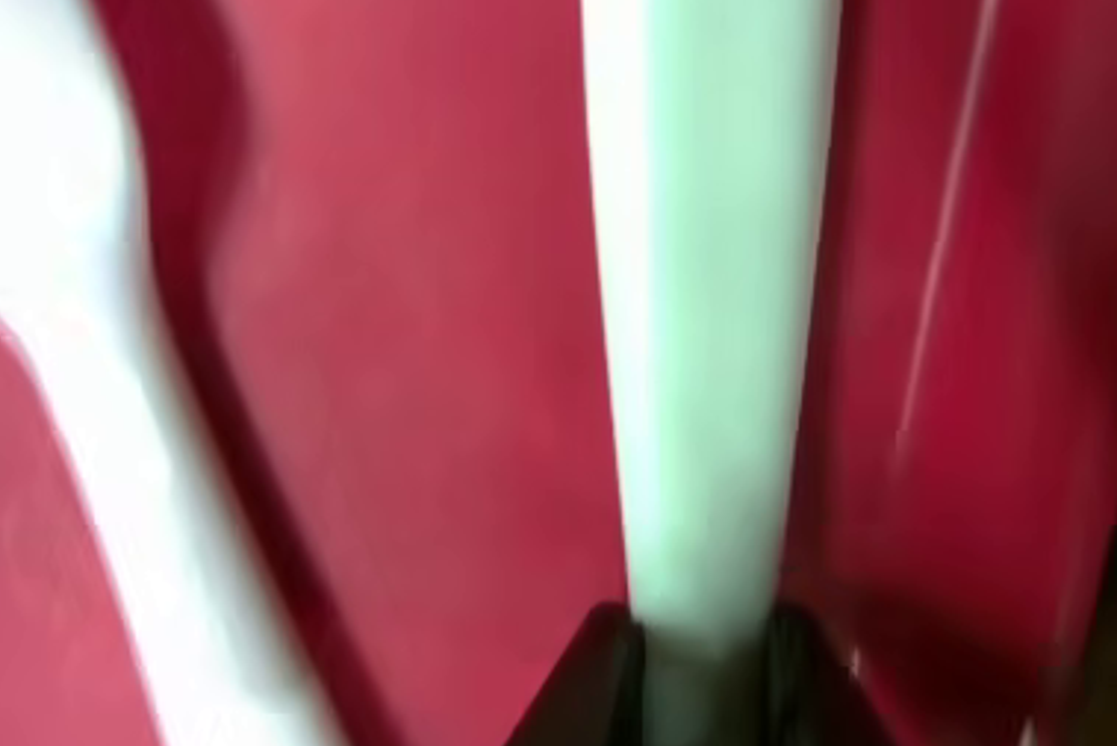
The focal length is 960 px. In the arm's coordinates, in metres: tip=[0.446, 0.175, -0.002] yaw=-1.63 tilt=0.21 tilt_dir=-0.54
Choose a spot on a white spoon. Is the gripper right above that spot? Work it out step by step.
White spoon: at (708, 213)
Where the gripper would land: (696, 648)
Gap right in the picture: about 0.000 m
Gap up in the picture: about 0.043 m
Picture right, in the arm's axes = (cos(yaw), sin(yaw)) = (cos(-1.63), sin(-1.63)) = (-0.059, -0.998)
Picture up, in the arm's axes = (-sin(yaw), cos(yaw)) = (0.998, -0.059)
Move = gap right * picture right + gap up * picture up = 0.000 * (-0.059, -0.998) + 0.043 * (0.998, -0.059) = (0.043, -0.003) m
Target = tip + move = (0.446, 0.175) + (0.043, -0.003) = (0.489, 0.172) m
Length of the move = sqrt(0.043^2 + (-0.003)^2) = 0.043 m
Lined up (within 0.02 m)? 0.043 >= 0.02, so no
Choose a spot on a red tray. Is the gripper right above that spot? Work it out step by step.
Red tray: at (355, 420)
Where the gripper would land: (696, 648)
Gap right in the picture: about -0.032 m
Gap up in the picture: about 0.022 m
Picture right, in the arm's axes = (cos(yaw), sin(yaw)) = (cos(-1.63), sin(-1.63)) = (-0.059, -0.998)
Picture up, in the arm's axes = (-sin(yaw), cos(yaw)) = (0.998, -0.059)
Move = gap right * picture right + gap up * picture up = -0.032 * (-0.059, -0.998) + 0.022 * (0.998, -0.059) = (0.024, 0.031) m
Target = tip + move = (0.446, 0.175) + (0.024, 0.031) = (0.470, 0.206) m
Length of the move = sqrt(0.024^2 + 0.031^2) = 0.039 m
Lined up (within 0.02 m)? 0.039 >= 0.02, so no
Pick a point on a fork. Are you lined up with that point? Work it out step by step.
Fork: at (30, 184)
Where the gripper would land: (696, 648)
Gap right in the picture: about -0.059 m
Gap up in the picture: about 0.046 m
Picture right, in the arm's axes = (cos(yaw), sin(yaw)) = (cos(-1.63), sin(-1.63)) = (-0.059, -0.998)
Picture up, in the arm's axes = (-sin(yaw), cos(yaw)) = (0.998, -0.059)
Move = gap right * picture right + gap up * picture up = -0.059 * (-0.059, -0.998) + 0.046 * (0.998, -0.059) = (0.049, 0.056) m
Target = tip + move = (0.446, 0.175) + (0.049, 0.056) = (0.495, 0.231) m
Length of the move = sqrt(0.049^2 + 0.056^2) = 0.074 m
Lined up (within 0.02 m)? 0.074 >= 0.02, so no
